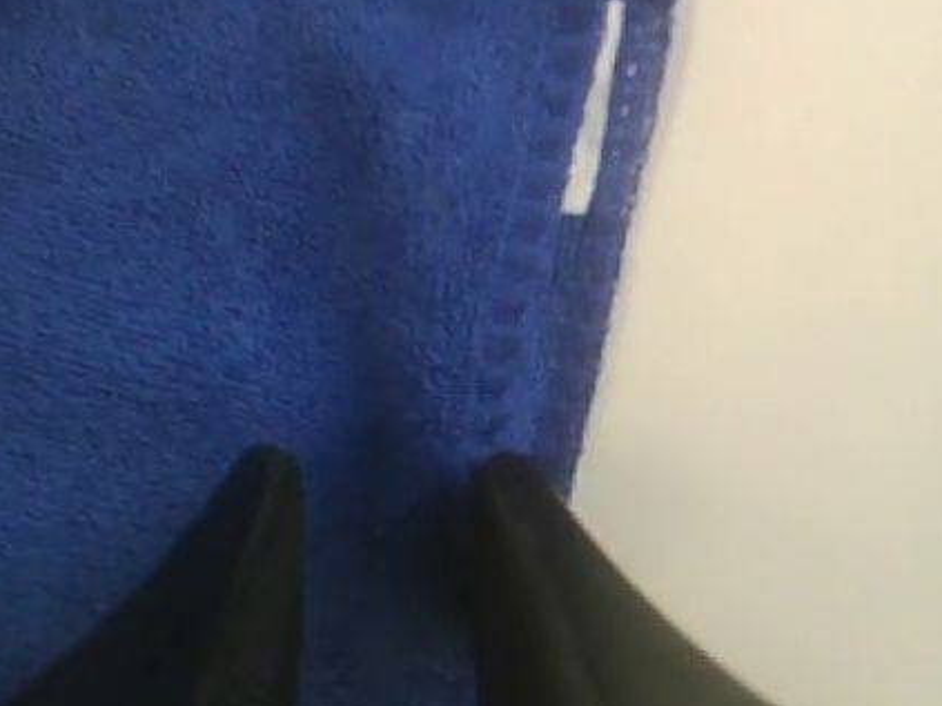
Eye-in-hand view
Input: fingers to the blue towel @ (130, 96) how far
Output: 6.2 cm
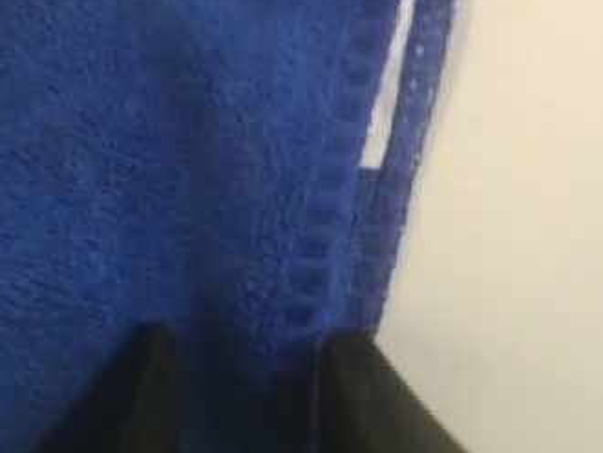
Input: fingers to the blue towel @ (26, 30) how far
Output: 6.1 cm
